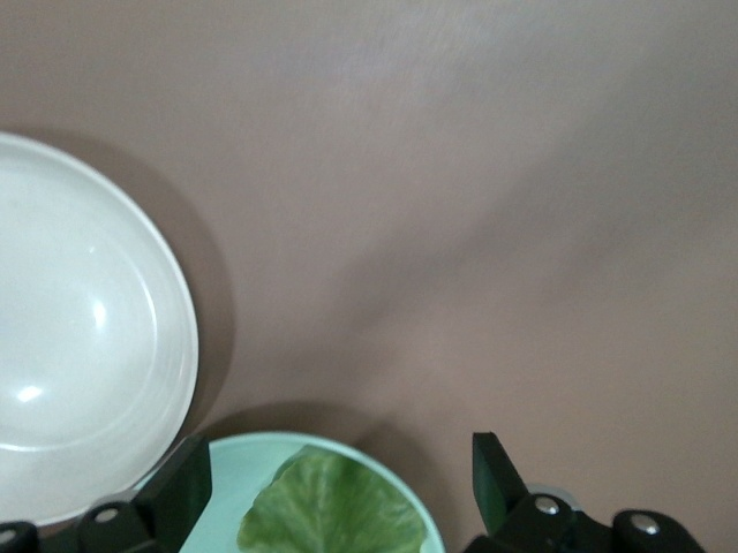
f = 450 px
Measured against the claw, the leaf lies left.
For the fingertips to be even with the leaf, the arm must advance 62 millimetres.
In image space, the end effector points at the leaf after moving down.
